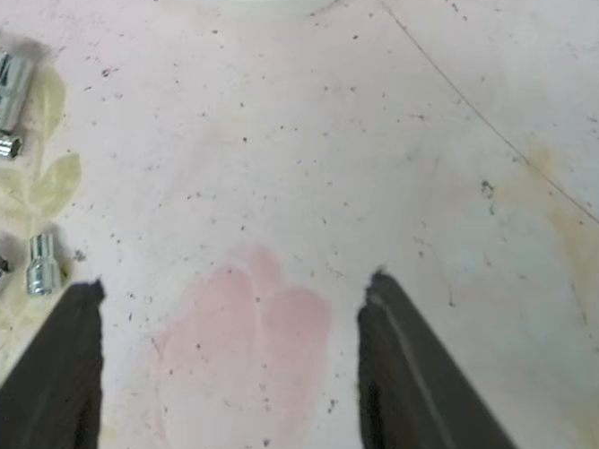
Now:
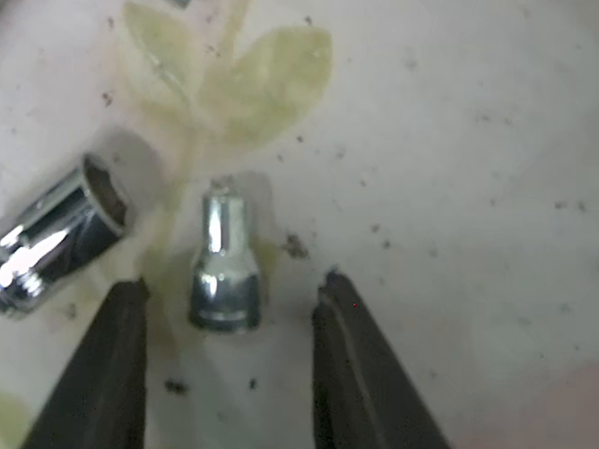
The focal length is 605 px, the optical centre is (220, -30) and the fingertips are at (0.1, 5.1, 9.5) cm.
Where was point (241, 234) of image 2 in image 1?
[49, 251]
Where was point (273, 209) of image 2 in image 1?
[66, 241]
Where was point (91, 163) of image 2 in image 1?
out of view
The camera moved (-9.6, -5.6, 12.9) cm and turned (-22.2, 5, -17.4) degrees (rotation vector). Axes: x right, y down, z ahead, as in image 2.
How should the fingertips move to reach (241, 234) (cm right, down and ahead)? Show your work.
Match in image 1: (49, 251)
Lens distortion: small
Corrected for the turn = (49, 251) rotated by (22.2, -5, 17.4) degrees = (-32, -60)
Parallax in y = -60 - 234 = -294 px
Pixels from centre = -60 - (-30) = -30 px
Depth = (focal length · move down - pixels from centre · move ahead) / parallax = (605 · (-5.6) - (-30) · 12.9) / (-294) = (-3388 - (-387)) / (-294) = -3001 / (-294) = 10.2 cm
Right of the camera ≈ 0.3 cm
Down from the camera ≈ 4.2 cm
From the fingertips = (right, down, depth) - fingertips = (0.3, 4.2, 10.2) - (0.1, 5.1, 9.5) = (0.2, -0.9, 0.7) cm
Between the fingers? maybe
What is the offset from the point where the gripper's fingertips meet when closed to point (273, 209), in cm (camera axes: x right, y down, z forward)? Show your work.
Match in image 1: (66, 241)
Lens distortion: small
Corrected for the turn = (66, 241) rotated by (22.2, -5, 17.4) degrees = (-15, -64)
Parallax in x = -15 - 273 = -288 px
Pixels from centre = -15 - 220 = -235 px
Depth = (focal length · move right - pixels from centre · move ahead) / parallax = (605 · (-9.6) - (-235) · 12.9) / (-288) = (-5808 - (-3031.5)) / (-288) = -2776.5 / (-288) = 9.6 cm
Right of the camera ≈ 0.8 cm
Down from the camera ≈ 3.6 cm
From the fingertips = (right, down, depth) - fingertips = (0.8, 3.6, 9.6) - (0.1, 5.1, 9.5) = (0.7, -1.5, 0.1) cm
Between the fingers? maybe
